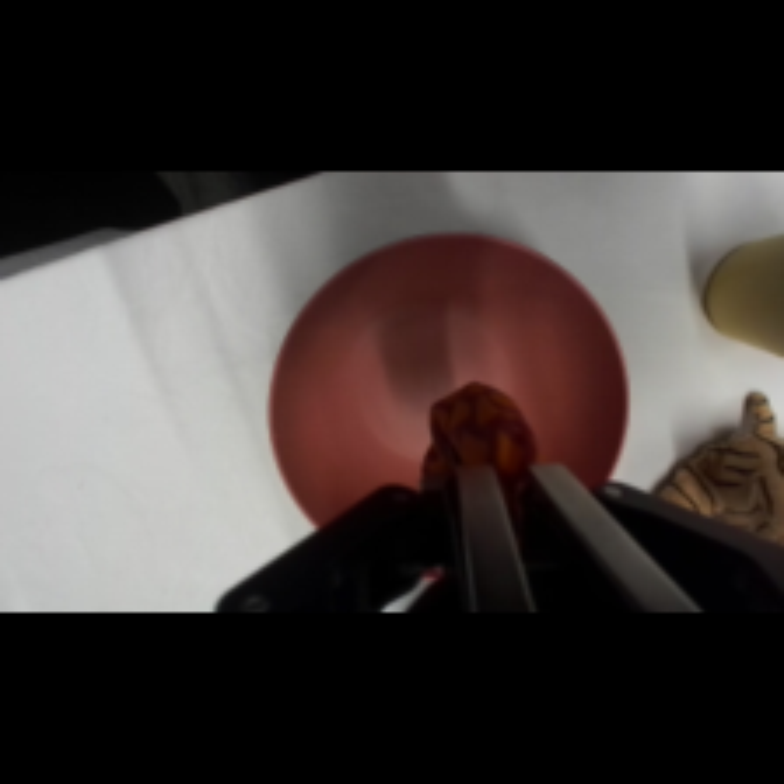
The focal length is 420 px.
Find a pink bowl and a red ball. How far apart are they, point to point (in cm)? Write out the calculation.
Pink bowl: at (376, 393), depth ≈ 26.2 cm
Red ball: at (477, 428), depth ≈ 13.8 cm
Difference in the image plane ≈ 4.0 cm
Depth difference = 26.2 − 13.8 = 12.4 cm
Total distance = √(difference in the image plane² + depth difference²) = √(4.0² + 12.4²) = 13.0 cm
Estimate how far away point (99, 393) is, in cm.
26.5
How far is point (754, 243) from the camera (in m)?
0.230
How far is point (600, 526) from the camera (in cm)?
8.8
